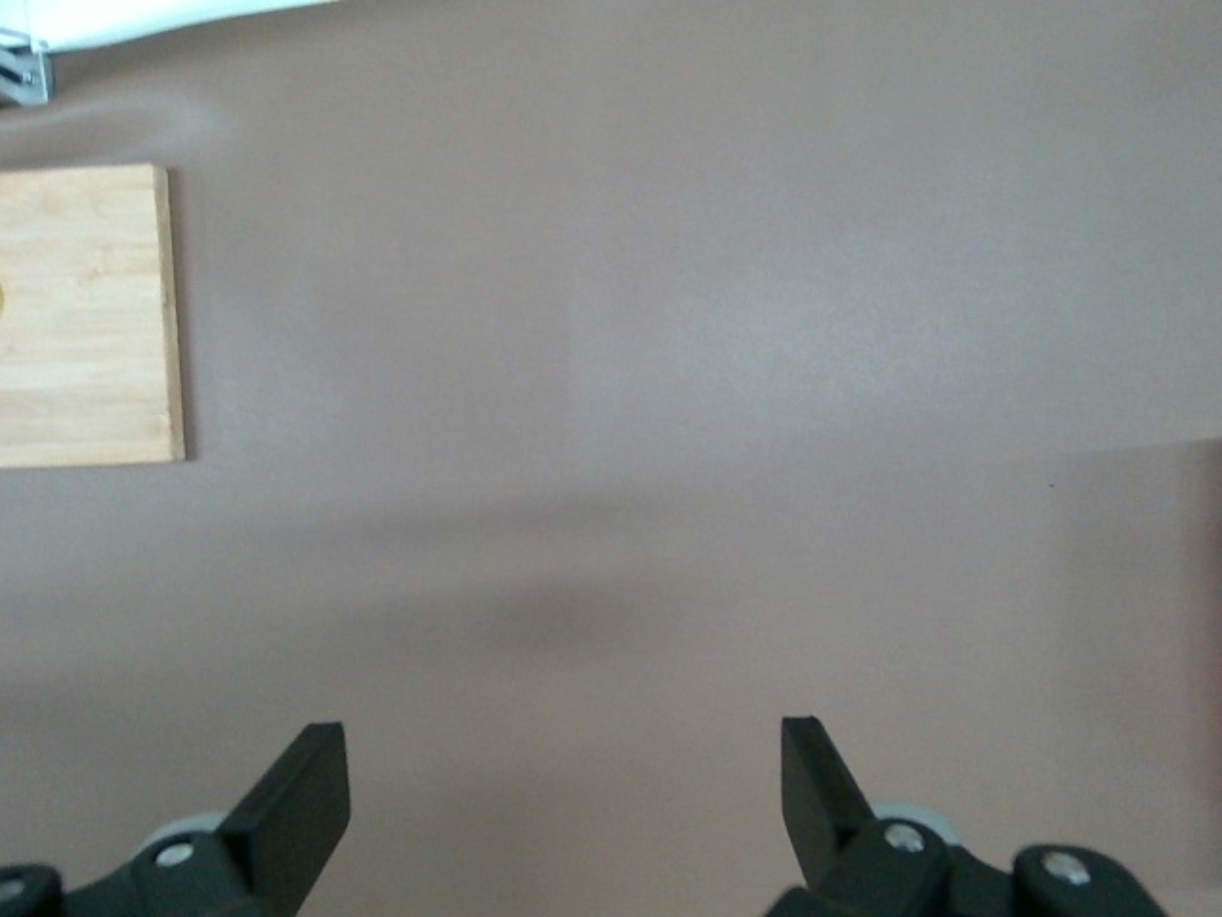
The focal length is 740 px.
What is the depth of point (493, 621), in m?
0.59
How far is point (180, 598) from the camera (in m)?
0.62
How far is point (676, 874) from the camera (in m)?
0.59
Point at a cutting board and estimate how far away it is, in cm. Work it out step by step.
Pixel: (86, 316)
Opposite edges: (82, 166), (93, 464)
Span in pixels = √((93 − 82)² + (464 − 166)²) = 298 px
Physical span ≈ 23.9 cm
Depth = focal length × physical span / span in pixels = 740 × 23.9 / 298 = 59.3 cm
